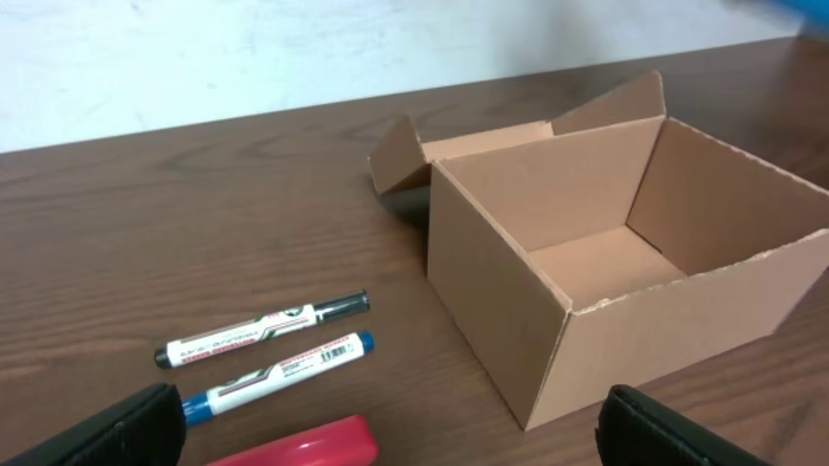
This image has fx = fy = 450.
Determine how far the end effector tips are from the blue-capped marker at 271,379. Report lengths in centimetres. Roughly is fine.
approx. 18 centimetres
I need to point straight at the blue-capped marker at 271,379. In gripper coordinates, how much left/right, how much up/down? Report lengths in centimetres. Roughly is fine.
left by 7 centimetres; down by 11 centimetres
